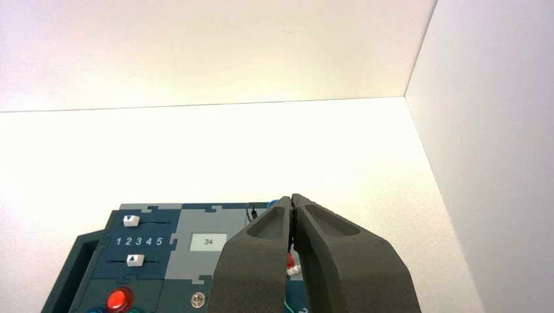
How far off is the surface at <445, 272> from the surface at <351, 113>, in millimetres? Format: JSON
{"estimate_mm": 353}
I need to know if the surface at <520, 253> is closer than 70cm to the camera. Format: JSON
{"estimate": true}
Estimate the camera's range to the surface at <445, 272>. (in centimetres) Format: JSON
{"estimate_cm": 41.1}
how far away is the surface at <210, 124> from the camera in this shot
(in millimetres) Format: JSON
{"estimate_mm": 636}
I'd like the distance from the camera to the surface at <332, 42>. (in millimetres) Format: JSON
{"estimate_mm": 547}
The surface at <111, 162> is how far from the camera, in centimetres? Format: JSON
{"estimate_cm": 59.2}
